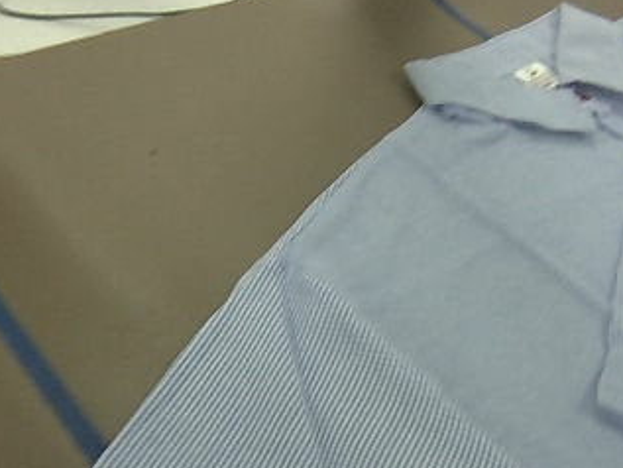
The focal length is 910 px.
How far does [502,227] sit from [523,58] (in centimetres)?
19.1

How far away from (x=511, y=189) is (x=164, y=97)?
0.683 feet

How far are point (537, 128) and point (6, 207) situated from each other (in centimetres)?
32.2

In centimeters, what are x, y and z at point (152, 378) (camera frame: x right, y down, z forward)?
(-6.7, 6.1, 38.1)

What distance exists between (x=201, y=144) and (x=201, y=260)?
0.307 ft

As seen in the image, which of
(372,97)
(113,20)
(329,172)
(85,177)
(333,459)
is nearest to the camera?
(333,459)

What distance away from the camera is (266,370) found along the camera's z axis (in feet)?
1.289

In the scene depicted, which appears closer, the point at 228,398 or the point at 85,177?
the point at 228,398

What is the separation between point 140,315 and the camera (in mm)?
407

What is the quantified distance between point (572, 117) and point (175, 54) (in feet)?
0.834

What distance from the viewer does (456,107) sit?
580 mm

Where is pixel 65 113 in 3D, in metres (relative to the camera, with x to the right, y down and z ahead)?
(-0.137, -0.067, 0.511)

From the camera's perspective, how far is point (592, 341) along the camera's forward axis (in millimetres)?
439

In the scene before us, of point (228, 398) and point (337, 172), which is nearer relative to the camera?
point (228, 398)

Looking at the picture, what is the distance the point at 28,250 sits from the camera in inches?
16.78

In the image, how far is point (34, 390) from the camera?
367mm

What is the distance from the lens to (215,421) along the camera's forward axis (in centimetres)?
36.9

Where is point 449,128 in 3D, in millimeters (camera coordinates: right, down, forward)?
(84, -64, 560)

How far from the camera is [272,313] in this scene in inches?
16.49

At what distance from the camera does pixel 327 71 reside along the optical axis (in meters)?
0.587

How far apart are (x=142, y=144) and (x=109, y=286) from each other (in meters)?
0.111

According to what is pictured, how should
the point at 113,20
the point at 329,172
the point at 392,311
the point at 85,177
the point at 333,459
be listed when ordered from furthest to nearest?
the point at 113,20
the point at 329,172
the point at 85,177
the point at 392,311
the point at 333,459

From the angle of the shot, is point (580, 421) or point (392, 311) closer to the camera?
point (580, 421)
